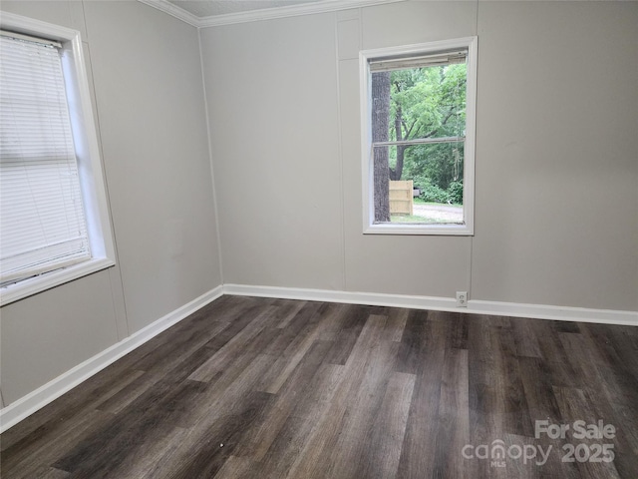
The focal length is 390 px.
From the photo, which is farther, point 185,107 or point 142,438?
point 185,107

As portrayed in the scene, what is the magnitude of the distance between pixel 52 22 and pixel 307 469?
9.61 ft

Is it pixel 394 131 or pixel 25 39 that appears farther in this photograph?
pixel 394 131

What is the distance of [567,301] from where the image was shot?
3217 mm

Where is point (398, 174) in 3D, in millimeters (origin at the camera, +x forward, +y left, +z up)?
(3543, -722, 595)

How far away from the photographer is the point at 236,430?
210cm

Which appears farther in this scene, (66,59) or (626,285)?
(626,285)

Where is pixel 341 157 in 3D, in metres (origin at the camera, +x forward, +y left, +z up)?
(3.58, -0.21, 0.76)

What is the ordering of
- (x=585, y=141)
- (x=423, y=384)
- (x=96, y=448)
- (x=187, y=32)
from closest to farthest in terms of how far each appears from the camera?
(x=96, y=448), (x=423, y=384), (x=585, y=141), (x=187, y=32)

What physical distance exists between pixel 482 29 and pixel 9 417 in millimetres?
4112

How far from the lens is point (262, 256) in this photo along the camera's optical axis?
158 inches

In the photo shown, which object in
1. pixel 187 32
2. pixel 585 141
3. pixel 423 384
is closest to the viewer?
pixel 423 384

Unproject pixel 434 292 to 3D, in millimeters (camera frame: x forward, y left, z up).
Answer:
(3551, -1051, -487)

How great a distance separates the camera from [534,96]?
3018mm

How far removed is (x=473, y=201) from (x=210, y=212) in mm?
2512

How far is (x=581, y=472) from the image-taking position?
5.71ft

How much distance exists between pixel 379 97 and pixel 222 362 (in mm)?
2562

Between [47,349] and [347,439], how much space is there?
1.90m

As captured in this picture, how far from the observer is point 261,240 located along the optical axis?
3994 millimetres

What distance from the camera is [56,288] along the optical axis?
2.45 metres

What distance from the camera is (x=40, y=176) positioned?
7.96ft

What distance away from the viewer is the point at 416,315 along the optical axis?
3445 millimetres

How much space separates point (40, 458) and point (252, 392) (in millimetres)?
1103
